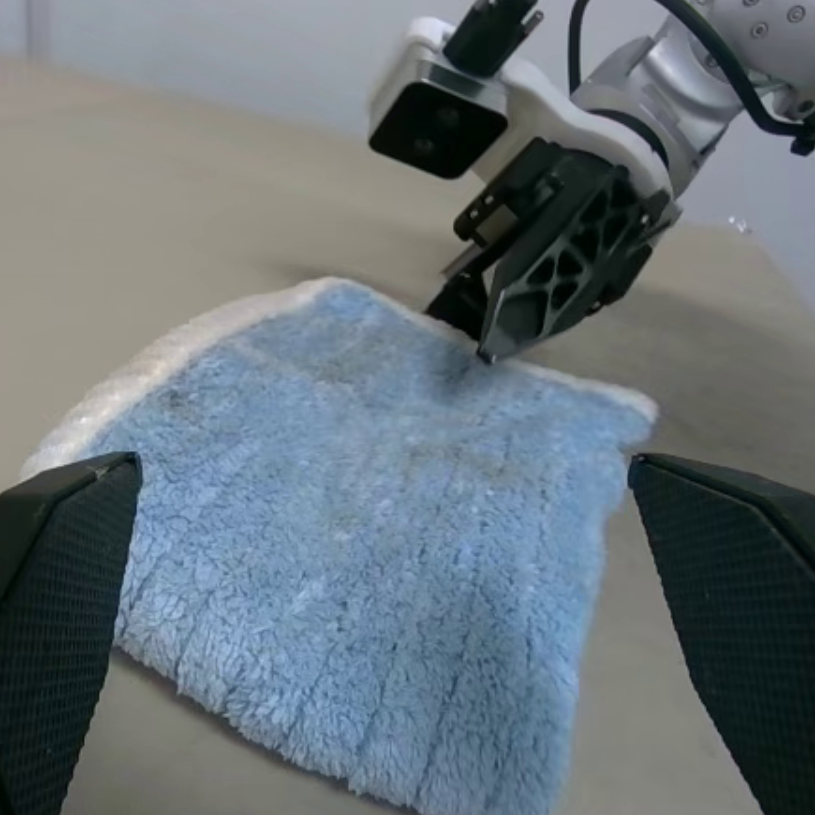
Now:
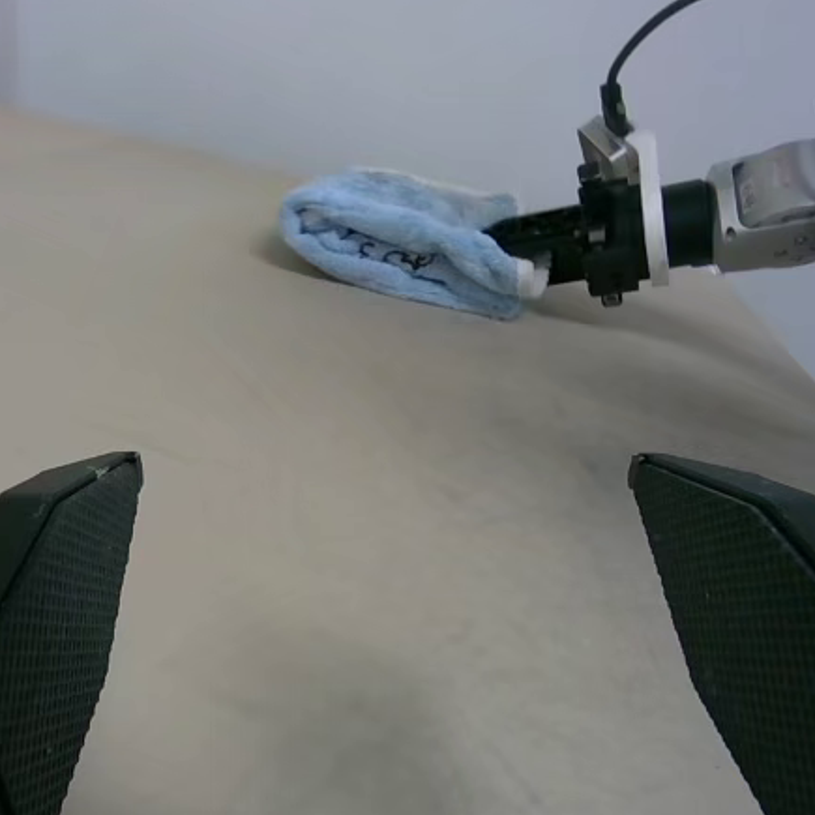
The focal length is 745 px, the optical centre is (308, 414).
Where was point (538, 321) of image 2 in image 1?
hidden
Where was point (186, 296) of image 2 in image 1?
[205, 246]
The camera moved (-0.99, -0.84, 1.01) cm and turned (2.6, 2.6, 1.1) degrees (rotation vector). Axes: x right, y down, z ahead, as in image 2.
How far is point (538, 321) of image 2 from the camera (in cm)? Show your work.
In image 1: hidden, so can't triangulate
Depth ≈ 41.8 cm
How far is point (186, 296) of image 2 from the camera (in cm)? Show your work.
In image 1: (205, 246)
Lens distortion: small
Corrected for the turn = (205, 246) rotated by (-2.6, -2.6, -1.1) degrees = (169, 282)
Parallax in x = 169 − 186 = -17 px
Pixels from centre = 169 − 308 = -139 px
Depth = (focal length × move right − pixels from centre × move ahead) / parallax = (745 × (-0.99) − (-139) × 1.01) / (-17) = (-737.55 − (-140.39)) / (-17) = -597.16 / (-17) = 35.1 cm
